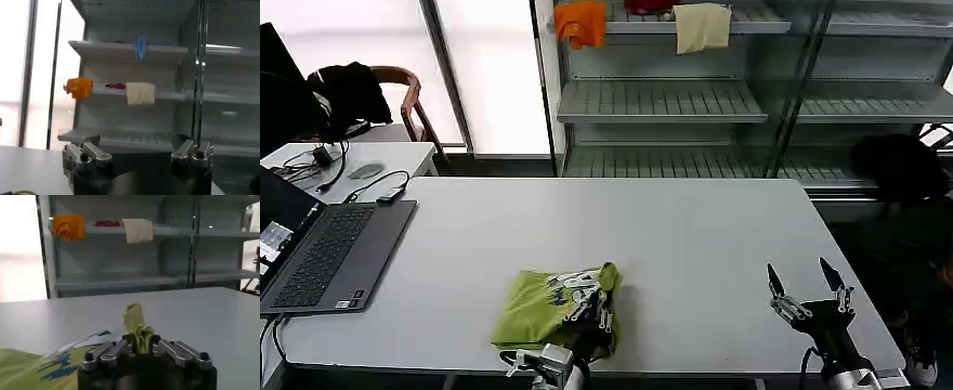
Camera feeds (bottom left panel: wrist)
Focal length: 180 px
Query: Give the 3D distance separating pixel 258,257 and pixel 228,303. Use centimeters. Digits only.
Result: 187.9
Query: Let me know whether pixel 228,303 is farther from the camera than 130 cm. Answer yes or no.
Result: no
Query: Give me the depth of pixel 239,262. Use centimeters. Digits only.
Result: 192.1
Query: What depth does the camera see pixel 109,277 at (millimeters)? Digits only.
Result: 1362
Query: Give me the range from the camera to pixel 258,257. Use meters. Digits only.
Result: 1.982
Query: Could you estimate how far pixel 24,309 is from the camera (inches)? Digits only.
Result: 20.1
